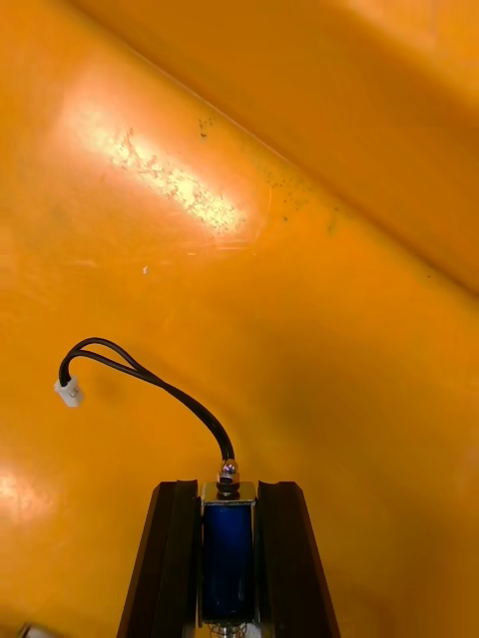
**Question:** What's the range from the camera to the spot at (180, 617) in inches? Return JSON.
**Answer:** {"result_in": 2.5}

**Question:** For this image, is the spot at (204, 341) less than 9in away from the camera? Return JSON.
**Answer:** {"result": true}

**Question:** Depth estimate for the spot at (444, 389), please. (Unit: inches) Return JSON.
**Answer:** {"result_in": 5.3}

